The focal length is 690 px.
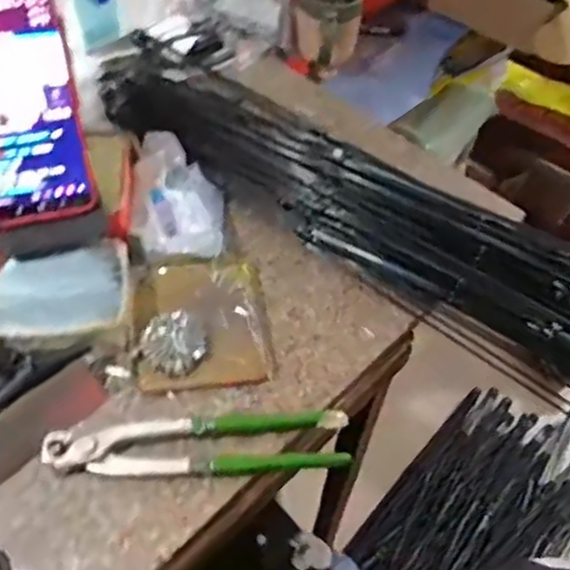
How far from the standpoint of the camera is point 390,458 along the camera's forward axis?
1224 mm

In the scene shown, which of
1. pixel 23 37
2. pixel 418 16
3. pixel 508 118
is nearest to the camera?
pixel 23 37

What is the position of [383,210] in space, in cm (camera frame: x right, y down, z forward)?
(8.6, -6.5, 59.7)

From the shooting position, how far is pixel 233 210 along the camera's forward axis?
2.094 feet

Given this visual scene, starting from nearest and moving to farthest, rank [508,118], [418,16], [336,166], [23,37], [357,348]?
[23,37] → [357,348] → [336,166] → [418,16] → [508,118]

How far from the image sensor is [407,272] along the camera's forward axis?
58.5 cm

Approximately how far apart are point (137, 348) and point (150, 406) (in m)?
0.05

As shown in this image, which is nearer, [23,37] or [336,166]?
[23,37]

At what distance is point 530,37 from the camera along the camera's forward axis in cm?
100.0

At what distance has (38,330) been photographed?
50.4 cm

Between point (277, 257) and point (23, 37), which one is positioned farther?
point (277, 257)

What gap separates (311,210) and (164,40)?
302 millimetres

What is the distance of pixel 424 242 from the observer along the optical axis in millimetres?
580

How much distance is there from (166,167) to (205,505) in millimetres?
293

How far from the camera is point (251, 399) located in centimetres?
51.8

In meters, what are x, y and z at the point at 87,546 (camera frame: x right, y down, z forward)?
(-0.121, 0.161, 0.438)

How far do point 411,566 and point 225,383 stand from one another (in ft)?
2.69

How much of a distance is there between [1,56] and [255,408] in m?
0.30

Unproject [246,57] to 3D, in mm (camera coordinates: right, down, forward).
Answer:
(-45, -264, 807)

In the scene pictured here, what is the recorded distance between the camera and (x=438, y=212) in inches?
23.39

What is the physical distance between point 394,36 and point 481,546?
87.5 centimetres

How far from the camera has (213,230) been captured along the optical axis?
58.8cm

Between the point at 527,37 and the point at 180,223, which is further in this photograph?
the point at 527,37
